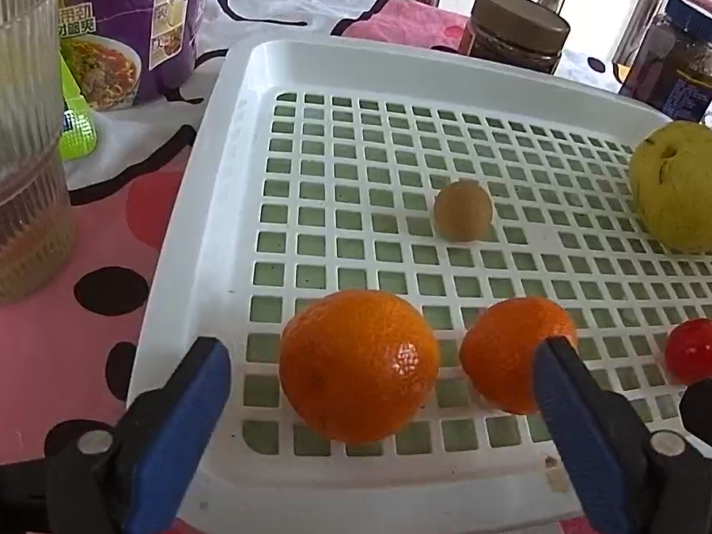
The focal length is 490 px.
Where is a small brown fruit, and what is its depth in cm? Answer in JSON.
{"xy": [463, 210], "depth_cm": 19.6}
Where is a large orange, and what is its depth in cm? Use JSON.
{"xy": [360, 364], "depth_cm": 11.4}
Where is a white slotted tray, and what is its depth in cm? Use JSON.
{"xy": [388, 501], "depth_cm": 10.1}
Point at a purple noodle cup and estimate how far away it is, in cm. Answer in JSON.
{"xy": [126, 2], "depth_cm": 19.6}
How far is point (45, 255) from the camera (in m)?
0.155
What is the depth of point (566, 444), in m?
0.085
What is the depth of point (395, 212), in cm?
21.2
